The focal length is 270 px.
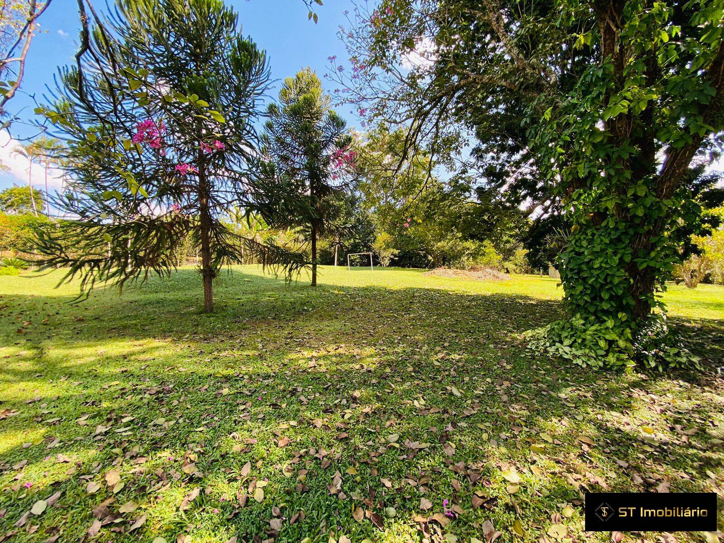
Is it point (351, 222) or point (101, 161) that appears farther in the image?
point (351, 222)

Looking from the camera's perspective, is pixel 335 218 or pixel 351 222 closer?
pixel 335 218

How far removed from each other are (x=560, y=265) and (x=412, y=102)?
4.71 metres

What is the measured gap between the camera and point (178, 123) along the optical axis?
2197 mm

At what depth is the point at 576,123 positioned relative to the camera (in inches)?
141

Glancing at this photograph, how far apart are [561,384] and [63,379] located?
20.8 feet

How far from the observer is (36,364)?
382 centimetres

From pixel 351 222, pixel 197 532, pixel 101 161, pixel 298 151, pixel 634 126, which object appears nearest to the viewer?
pixel 197 532

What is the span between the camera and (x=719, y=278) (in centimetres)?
1792

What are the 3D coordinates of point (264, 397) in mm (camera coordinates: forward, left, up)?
(3129, 1136, -1463)

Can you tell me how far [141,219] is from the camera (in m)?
5.17

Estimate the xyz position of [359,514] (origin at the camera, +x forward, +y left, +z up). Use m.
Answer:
(1.78, 0.02, -1.61)

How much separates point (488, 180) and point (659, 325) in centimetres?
539

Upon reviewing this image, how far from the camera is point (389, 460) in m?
2.21

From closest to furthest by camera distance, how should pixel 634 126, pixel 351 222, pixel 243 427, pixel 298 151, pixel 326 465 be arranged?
pixel 326 465
pixel 243 427
pixel 634 126
pixel 298 151
pixel 351 222

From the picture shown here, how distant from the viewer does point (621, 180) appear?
3.55m

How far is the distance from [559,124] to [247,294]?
9.56 m

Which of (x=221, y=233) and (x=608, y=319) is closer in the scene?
(x=608, y=319)

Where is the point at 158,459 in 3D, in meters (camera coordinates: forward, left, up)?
(2.18, 1.65, -1.52)

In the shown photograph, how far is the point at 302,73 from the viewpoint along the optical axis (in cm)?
1002

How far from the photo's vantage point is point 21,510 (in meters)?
1.74

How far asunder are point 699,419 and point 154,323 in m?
8.71

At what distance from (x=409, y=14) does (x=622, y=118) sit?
4.63 meters
